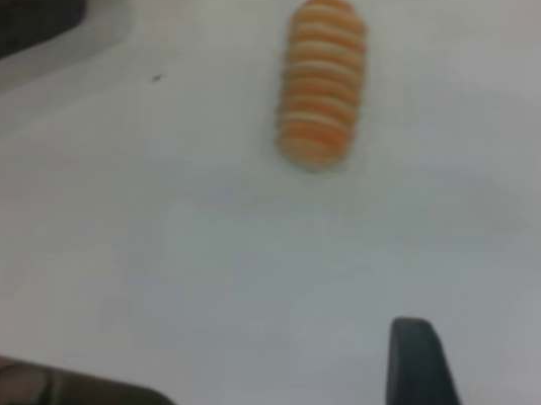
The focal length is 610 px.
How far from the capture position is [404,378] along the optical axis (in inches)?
3.87

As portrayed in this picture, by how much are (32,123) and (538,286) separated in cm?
41.0

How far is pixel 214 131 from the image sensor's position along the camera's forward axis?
49.8cm

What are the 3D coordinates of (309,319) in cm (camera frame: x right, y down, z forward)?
(2.7, 8.2, 42.9)

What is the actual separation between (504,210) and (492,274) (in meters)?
0.051

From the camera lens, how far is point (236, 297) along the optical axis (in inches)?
17.32

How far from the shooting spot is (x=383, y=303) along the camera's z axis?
42.9 centimetres

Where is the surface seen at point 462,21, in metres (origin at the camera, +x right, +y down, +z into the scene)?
(0.162, -0.153, 0.523)

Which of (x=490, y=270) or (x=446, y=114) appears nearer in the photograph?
(x=490, y=270)

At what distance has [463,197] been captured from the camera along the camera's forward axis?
45.7 centimetres

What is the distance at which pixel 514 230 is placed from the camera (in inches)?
17.45

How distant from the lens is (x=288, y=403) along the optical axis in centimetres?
40.7

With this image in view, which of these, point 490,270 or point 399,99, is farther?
point 399,99

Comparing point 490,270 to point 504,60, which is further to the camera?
point 504,60

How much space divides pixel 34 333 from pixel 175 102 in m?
0.209

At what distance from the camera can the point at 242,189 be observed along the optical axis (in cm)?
47.5

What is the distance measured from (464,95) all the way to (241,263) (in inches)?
8.80

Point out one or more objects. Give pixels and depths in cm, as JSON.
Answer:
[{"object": "bread", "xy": [319, 81], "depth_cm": 46.0}]
